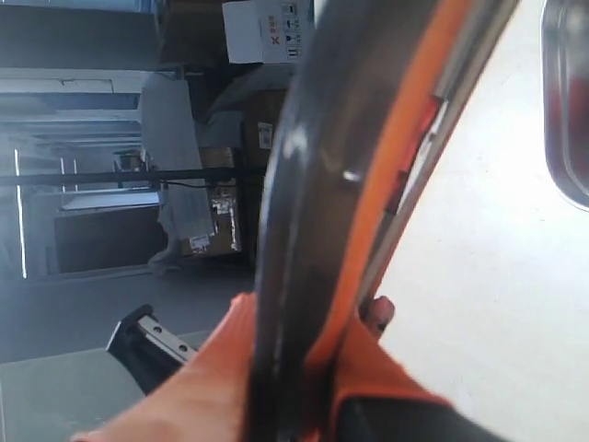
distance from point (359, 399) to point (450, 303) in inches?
About 17 in
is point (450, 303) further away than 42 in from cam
No
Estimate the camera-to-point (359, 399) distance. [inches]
About 3 in
